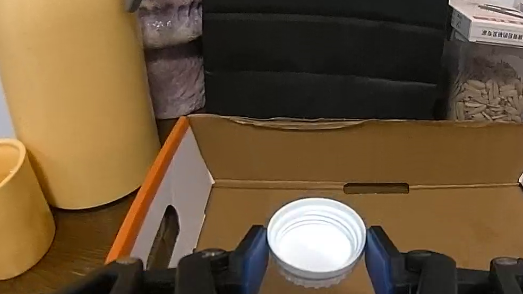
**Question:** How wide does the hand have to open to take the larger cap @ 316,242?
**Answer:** 3.9 centimetres

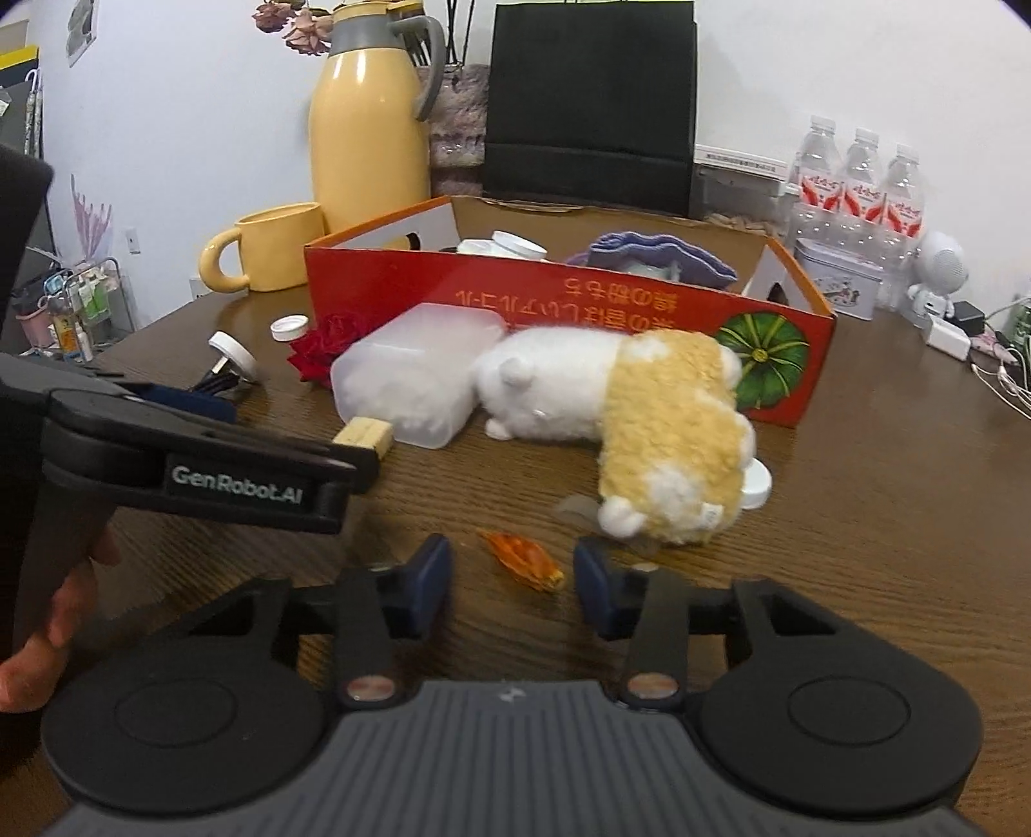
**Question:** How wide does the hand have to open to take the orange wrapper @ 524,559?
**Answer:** 1.5 centimetres

